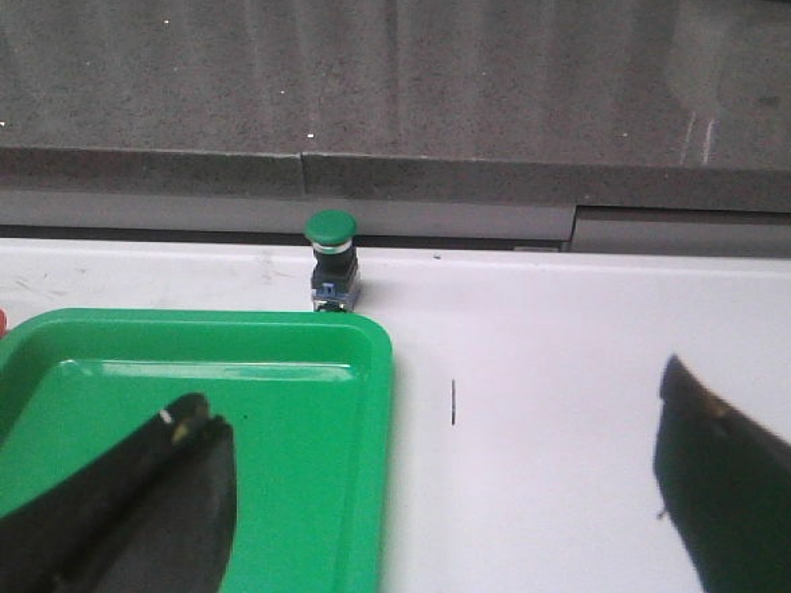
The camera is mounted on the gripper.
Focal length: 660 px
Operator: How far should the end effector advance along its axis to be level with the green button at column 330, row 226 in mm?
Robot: 359 mm
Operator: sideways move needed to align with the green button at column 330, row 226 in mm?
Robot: Left by 75 mm
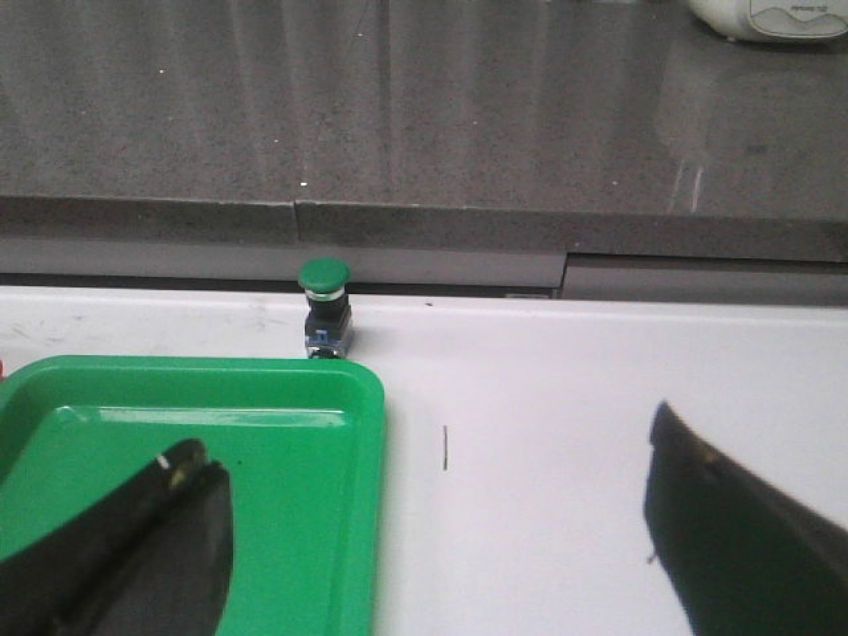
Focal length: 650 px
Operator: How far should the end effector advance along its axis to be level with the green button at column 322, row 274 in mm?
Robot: 357 mm
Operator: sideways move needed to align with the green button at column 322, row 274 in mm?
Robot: Left by 77 mm
